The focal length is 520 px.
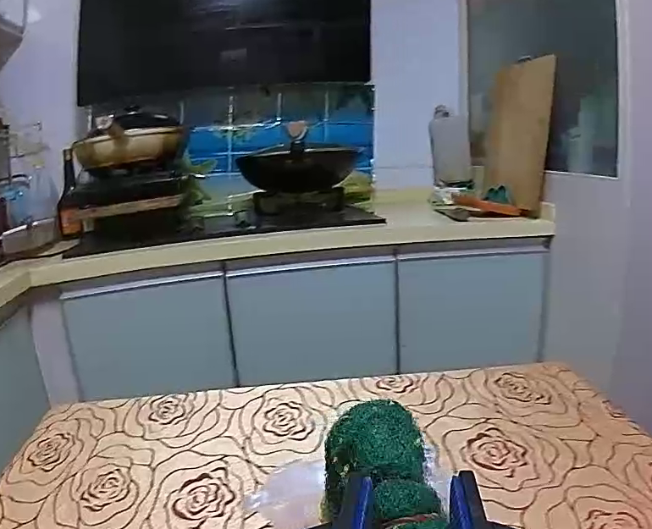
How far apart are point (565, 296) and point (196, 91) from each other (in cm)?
116.7

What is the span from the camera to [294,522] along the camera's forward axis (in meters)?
0.293

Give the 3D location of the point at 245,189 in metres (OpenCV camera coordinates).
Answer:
(-0.245, -0.233, 1.575)

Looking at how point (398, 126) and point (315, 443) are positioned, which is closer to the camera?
point (315, 443)

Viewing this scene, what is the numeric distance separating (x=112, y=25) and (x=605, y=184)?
1.330 m

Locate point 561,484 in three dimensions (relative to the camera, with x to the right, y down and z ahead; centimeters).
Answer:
(18.9, 17.5, 36.4)

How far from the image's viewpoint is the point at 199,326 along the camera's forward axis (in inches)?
41.79

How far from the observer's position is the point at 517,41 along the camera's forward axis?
4.149ft

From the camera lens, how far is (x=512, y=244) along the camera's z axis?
3.772ft

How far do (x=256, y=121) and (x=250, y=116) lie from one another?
2.4cm

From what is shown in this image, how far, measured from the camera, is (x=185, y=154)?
4.986ft

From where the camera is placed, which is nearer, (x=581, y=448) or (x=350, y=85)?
(x=581, y=448)

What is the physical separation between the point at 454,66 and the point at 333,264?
0.919m

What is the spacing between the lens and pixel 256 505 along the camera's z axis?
0.294 m

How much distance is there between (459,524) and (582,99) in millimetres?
1132

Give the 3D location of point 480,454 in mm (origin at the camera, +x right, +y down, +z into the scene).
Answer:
(135, 166, 422)

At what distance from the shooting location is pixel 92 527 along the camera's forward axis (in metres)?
0.353

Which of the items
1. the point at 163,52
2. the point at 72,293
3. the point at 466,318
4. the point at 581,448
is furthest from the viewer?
the point at 163,52

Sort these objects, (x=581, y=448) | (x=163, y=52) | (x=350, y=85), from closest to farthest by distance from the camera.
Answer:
(x=581, y=448) < (x=163, y=52) < (x=350, y=85)

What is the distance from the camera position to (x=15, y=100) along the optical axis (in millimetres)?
1358

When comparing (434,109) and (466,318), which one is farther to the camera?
(434,109)

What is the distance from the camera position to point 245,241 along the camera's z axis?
3.458 ft

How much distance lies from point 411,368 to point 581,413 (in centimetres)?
69.5
